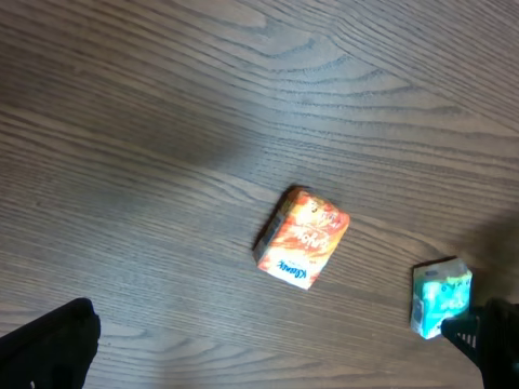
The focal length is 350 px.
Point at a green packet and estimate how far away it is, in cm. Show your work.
Pixel: (442, 280)
Edge pixels: (439, 333), (443, 261)
Size in pixels = √((443 − 439)² + (333 − 261)²) = 72 px
Physical size ≈ 7.3 cm
Distance = focal length × physical size / size in pixels = 350 × 7.3 / 72 = 35.5 cm
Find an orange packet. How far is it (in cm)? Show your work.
Pixel: (307, 226)
Edge pixels: (278, 277), (323, 199)
Size in pixels = √((323 − 278)² + (277 − 199)²) = 90 px
Physical size ≈ 7.5 cm
Distance = focal length × physical size / size in pixels = 350 × 7.5 / 90 = 29.2 cm
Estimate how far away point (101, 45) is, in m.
0.242
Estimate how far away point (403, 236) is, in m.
0.336
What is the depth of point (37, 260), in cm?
28.2
